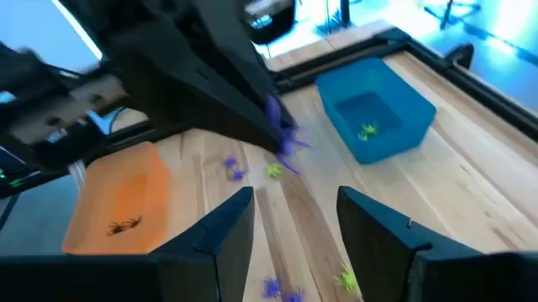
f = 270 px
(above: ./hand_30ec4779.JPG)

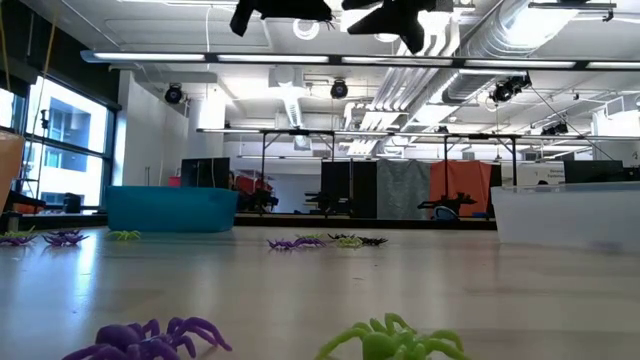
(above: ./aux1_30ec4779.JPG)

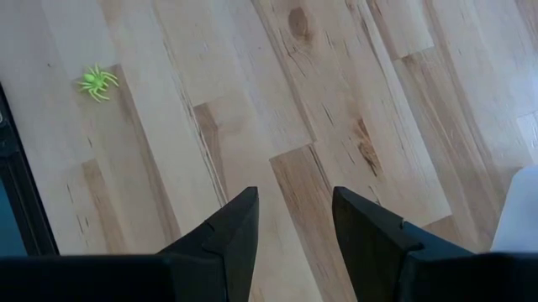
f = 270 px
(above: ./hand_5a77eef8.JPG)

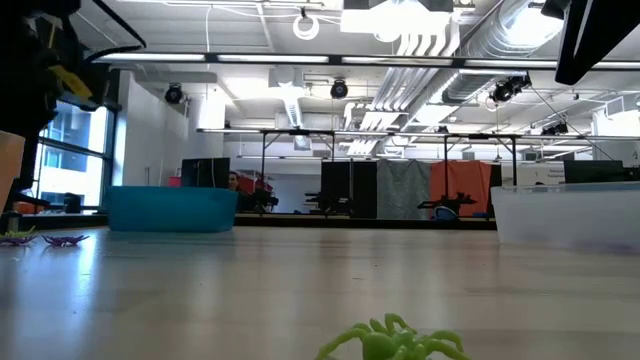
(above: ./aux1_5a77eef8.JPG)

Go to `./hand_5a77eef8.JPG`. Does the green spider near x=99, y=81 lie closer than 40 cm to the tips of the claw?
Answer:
yes
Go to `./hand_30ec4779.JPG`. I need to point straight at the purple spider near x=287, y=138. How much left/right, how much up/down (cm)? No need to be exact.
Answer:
You'd go 1 cm left and 2 cm up.
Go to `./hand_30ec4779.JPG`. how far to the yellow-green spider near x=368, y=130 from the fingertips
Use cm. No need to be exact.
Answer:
The yellow-green spider near x=368, y=130 is 40 cm away.
